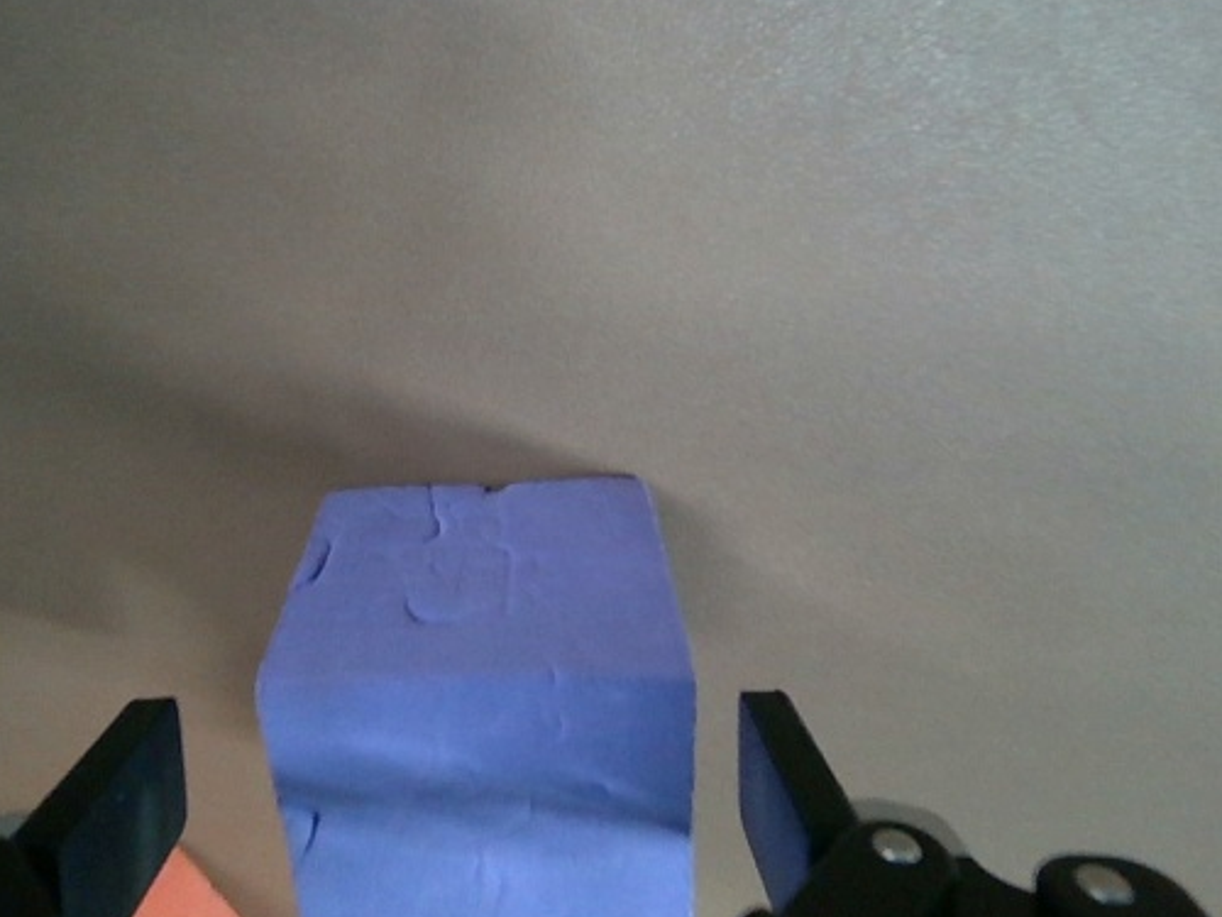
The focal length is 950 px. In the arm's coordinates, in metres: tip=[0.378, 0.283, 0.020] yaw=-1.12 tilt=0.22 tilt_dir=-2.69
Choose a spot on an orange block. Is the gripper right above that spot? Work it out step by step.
Orange block: at (182, 910)
Spot straight below the gripper: (464, 707)
Offset right in the image ≈ -0.064 m
Offset up in the image ≈ -0.068 m
Image right, in the arm's axes = (cos(yaw), sin(yaw)) = (cos(-1.12), sin(-1.12)) = (0.436, -0.900)
Image up, in the arm's axes = (-sin(yaw), cos(yaw)) = (0.900, 0.436)
Move = offset right * image right + offset up * image up = -0.064 * (0.436, -0.900) + (-0.068) * (0.900, 0.436) = (-0.089, 0.028) m
New position = tip + move = (0.378, 0.283) + (-0.089, 0.028) = (0.289, 0.311) m
Distance to move = sqrt((-0.089)^2 + 0.028^2) = 0.093 m
Lined up (within 0.02 m)? 0.093 >= 0.02, so no
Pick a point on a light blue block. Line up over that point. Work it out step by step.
Light blue block: at (480, 676)
Spot straight below the gripper: (464, 707)
Offset right in the image ≈ 0.005 m
Offset up in the image ≈ 0.031 m
Image right, in the arm's axes = (cos(yaw), sin(yaw)) = (cos(-1.12), sin(-1.12)) = (0.436, -0.900)
Image up, in the arm's axes = (-sin(yaw), cos(yaw)) = (0.900, 0.436)
Move = offset right * image right + offset up * image up = 0.005 * (0.436, -0.900) + 0.031 * (0.900, 0.436) = (0.030, 0.009) m
New position = tip + move = (0.378, 0.283) + (0.030, 0.009) = (0.408, 0.292) m
Distance to move = sqrt(0.030^2 + 0.009^2) = 0.031 m
Lined up to begin with (within 0.02 m)? 0.031 >= 0.02, so no
